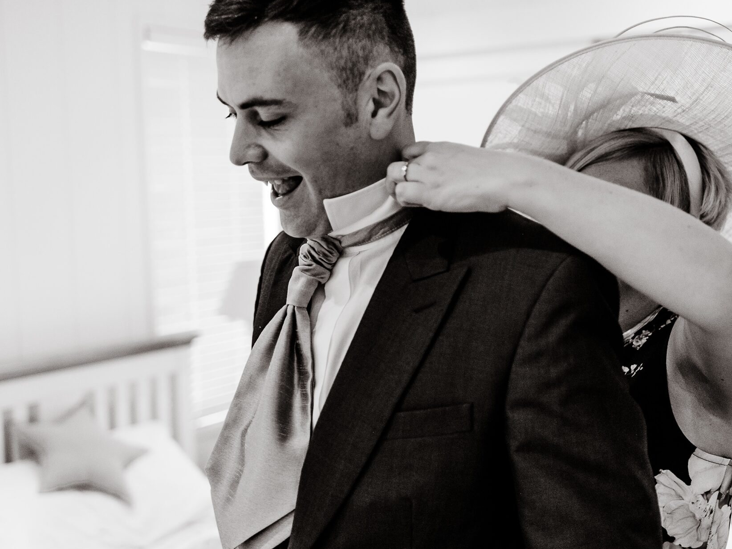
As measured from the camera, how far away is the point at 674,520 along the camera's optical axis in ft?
4.06

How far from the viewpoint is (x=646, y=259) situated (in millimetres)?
911

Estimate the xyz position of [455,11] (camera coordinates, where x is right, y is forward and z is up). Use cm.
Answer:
(41, 390, 119)

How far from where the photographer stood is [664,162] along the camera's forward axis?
1.23 meters

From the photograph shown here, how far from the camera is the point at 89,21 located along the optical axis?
3457 mm

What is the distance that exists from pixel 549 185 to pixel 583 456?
0.29m

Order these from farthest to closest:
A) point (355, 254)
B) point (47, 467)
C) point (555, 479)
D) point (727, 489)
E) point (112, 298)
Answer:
point (112, 298), point (47, 467), point (727, 489), point (355, 254), point (555, 479)

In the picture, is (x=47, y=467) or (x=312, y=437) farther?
(x=47, y=467)

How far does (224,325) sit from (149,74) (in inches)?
47.0

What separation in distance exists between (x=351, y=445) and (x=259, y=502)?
0.17 m

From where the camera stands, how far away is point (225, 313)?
3.83 metres

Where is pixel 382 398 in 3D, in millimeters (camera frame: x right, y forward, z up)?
(18, 925, -132)

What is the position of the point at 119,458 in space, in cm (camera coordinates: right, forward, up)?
(-88, 311, -66)

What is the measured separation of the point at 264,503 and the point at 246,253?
325 centimetres

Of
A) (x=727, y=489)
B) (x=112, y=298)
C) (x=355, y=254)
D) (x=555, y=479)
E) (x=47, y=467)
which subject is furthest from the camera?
(x=112, y=298)

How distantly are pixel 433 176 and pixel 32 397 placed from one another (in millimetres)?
2633

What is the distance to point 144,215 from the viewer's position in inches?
146

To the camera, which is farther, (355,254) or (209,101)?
(209,101)

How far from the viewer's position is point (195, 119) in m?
3.92

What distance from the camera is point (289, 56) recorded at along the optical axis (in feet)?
2.98

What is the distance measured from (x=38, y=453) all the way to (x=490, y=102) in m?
2.39

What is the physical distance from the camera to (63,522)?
9.35 feet

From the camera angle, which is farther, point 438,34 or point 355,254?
point 438,34
